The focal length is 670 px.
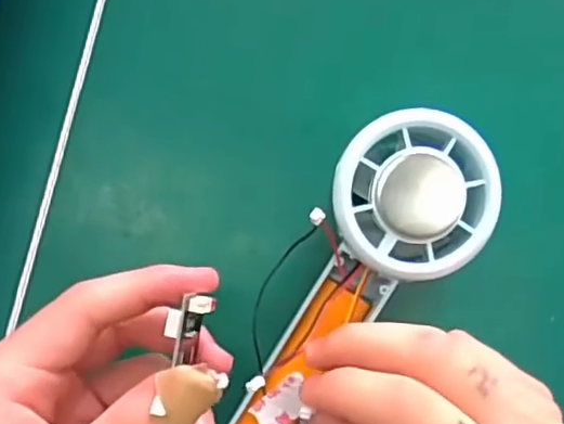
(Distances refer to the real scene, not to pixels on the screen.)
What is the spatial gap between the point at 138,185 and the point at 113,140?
21 millimetres

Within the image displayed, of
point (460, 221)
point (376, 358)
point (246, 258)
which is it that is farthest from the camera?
point (246, 258)

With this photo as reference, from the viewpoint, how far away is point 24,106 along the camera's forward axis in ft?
0.916

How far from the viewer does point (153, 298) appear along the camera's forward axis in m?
0.226

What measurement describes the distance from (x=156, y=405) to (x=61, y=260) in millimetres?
103

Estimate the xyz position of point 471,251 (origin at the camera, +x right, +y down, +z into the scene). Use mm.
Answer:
(66, 14, 229)

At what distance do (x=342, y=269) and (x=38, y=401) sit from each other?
4.37 inches

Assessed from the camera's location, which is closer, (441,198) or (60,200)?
(441,198)

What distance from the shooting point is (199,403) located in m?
0.203

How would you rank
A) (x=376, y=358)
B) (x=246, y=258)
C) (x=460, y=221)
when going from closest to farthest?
(x=376, y=358) < (x=460, y=221) < (x=246, y=258)

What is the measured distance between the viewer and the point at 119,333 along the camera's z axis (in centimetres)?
24.4

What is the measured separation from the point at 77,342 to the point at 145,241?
0.072m

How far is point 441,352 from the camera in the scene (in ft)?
0.656

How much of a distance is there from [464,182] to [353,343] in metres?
0.067

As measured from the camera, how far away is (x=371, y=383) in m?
0.197

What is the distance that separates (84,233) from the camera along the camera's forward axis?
11.19 inches

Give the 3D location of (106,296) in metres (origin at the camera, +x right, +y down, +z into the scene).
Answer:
(-0.056, 0.028, 0.221)

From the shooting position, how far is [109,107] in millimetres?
291

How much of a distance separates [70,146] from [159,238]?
51 mm

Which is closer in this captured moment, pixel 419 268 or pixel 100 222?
pixel 419 268

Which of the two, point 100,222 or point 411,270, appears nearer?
point 411,270

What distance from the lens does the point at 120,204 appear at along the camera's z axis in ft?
0.938

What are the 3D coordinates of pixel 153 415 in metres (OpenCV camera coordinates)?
(-0.039, 0.062, 0.201)
